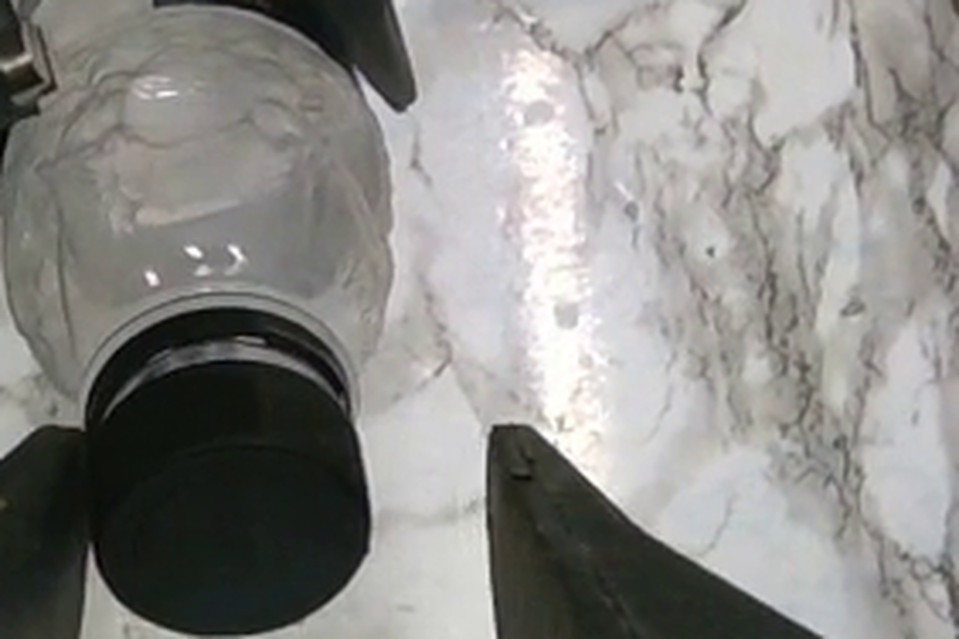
In this image, is the black cap narrower than 4 cm? Write 1 for yes and 0 for no.
1
Let me know the depth of the bottle at (192, 192). (in cm) Answer in a sentence.
By my estimate, the bottle at (192, 192) is 16.2 cm from the camera.
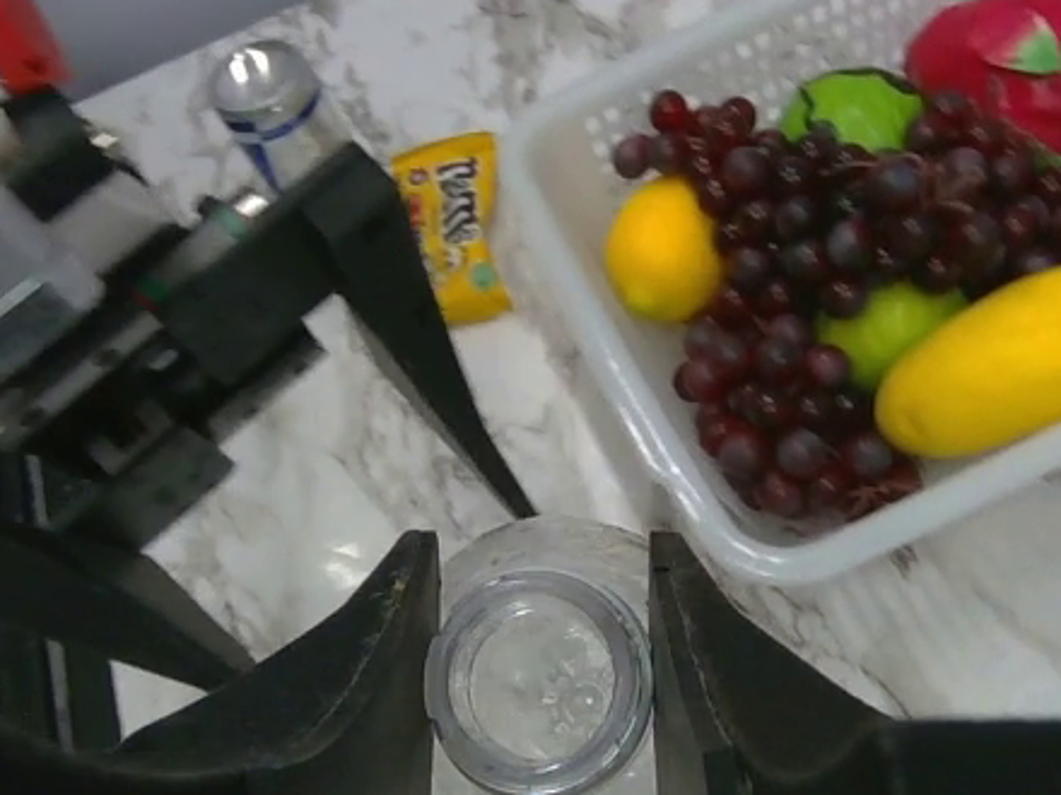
In this image, is the yellow lemon at (661, 258) narrower than 2 cm? Write 1 for yes and 0 for no.
0
Let me know the depth of the yellow lemon at (661, 258). (in cm) Answer in a sentence.
By my estimate, the yellow lemon at (661, 258) is 44.7 cm from the camera.
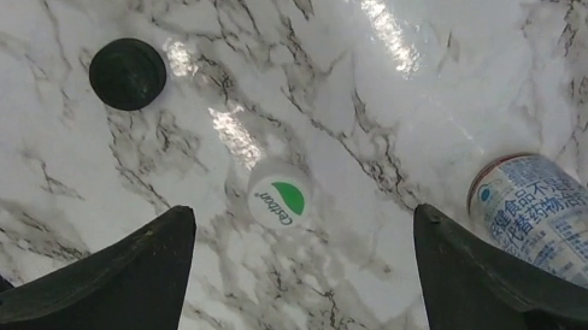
Let me know the depth of the black cap. (in cm) Answer in a sentence.
By my estimate, the black cap is 20.1 cm from the camera.
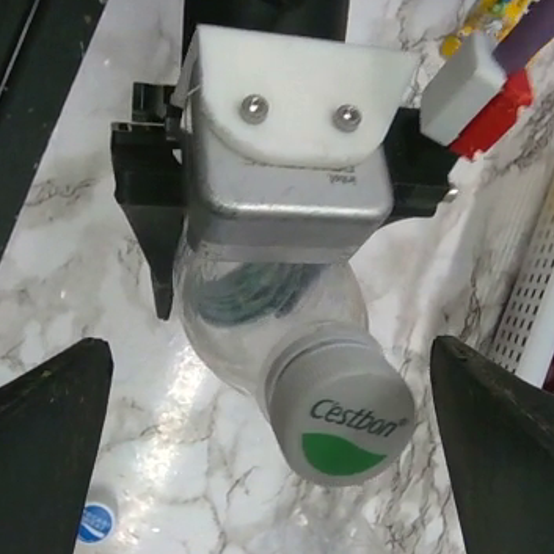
Let me know the depth of the white-green cap. (in cm) Answer in a sentence.
By my estimate, the white-green cap is 13.1 cm from the camera.
